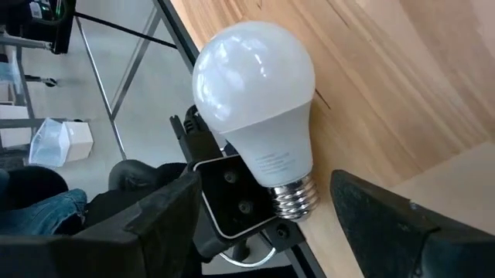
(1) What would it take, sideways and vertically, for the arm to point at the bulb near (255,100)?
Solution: left by 7 mm; up by 35 mm
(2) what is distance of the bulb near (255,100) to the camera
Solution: 96 mm
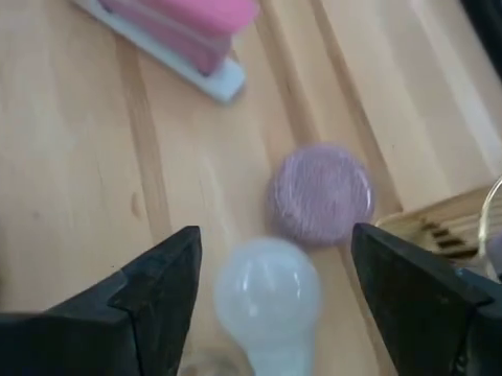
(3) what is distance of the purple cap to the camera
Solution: 190 mm
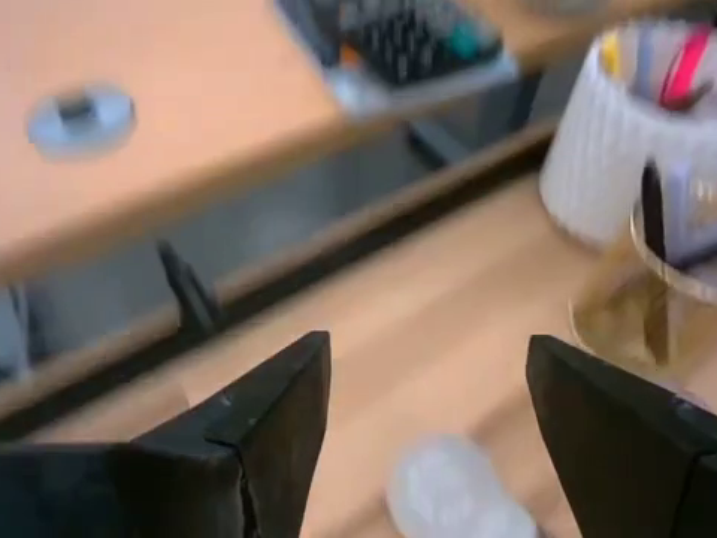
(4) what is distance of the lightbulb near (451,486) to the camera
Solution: 227 mm
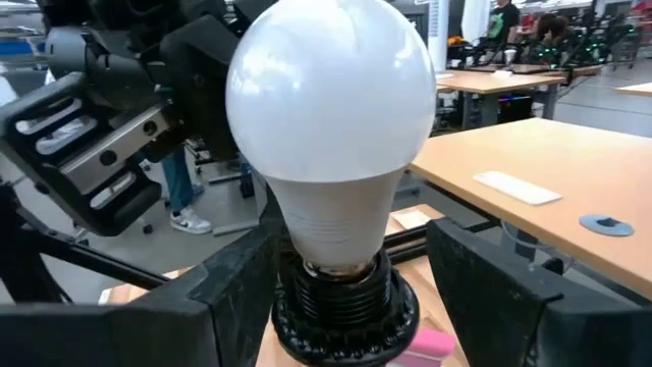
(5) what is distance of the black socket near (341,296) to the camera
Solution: 111 mm
